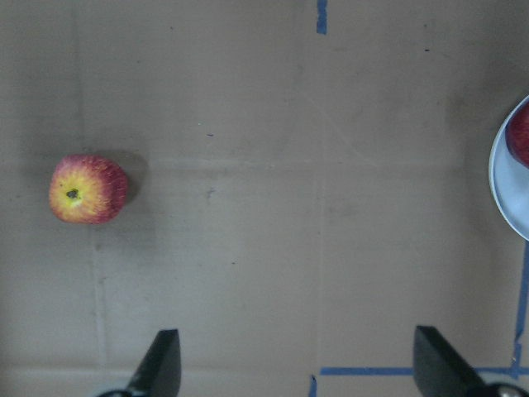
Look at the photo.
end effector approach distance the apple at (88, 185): 8 inches
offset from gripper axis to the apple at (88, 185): left 7 inches, up 2 inches
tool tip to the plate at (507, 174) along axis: 10 inches
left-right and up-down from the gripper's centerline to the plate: right 10 inches, up 2 inches
